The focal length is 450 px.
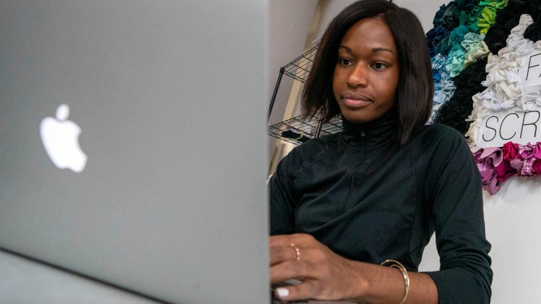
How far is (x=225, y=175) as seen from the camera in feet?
1.02

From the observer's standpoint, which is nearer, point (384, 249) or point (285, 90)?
point (384, 249)

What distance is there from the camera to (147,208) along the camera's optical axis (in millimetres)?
341

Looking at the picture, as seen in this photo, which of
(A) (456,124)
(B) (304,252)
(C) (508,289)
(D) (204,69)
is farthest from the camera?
(A) (456,124)

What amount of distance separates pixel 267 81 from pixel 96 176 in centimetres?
16

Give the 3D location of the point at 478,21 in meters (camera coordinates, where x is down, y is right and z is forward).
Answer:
(-0.45, 0.72, 1.57)

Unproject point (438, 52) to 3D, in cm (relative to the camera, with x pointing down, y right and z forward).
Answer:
(-39, 66, 178)

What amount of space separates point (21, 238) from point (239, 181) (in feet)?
0.75

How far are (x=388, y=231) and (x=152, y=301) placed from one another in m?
0.52

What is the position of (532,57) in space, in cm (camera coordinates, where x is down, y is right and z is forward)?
(-28, 77, 134)

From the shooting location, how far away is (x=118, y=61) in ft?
1.13

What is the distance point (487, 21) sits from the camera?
1550 mm

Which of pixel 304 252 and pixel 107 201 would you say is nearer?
pixel 107 201

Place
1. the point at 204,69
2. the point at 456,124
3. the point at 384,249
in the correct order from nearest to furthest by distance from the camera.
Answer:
the point at 204,69 < the point at 384,249 < the point at 456,124

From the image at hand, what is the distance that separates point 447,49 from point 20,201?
1.65 metres

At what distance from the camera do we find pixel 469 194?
2.39 ft

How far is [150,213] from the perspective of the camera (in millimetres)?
340

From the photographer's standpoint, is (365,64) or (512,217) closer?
(365,64)

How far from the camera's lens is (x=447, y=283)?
0.60m

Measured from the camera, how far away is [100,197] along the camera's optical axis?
36cm

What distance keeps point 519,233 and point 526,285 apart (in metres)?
0.15

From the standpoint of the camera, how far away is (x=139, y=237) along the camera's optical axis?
35 cm

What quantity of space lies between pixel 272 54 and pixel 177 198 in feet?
6.75
